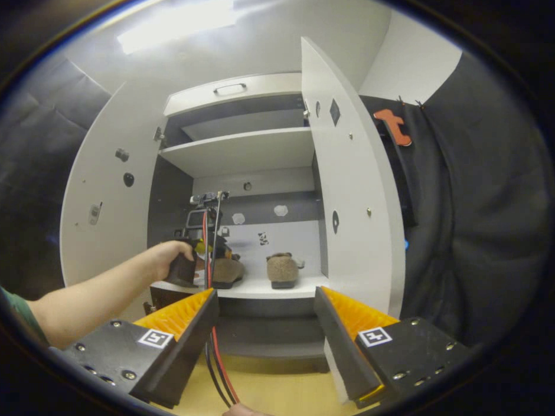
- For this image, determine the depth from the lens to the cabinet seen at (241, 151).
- roughly 22.3 inches
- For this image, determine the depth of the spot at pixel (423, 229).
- roughly 26.5 inches
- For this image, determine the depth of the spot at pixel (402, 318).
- roughly 23.8 inches
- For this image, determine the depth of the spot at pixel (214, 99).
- roughly 19.5 inches
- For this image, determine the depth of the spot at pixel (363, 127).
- roughly 6.0 inches
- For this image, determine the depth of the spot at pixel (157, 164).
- roughly 19.1 inches
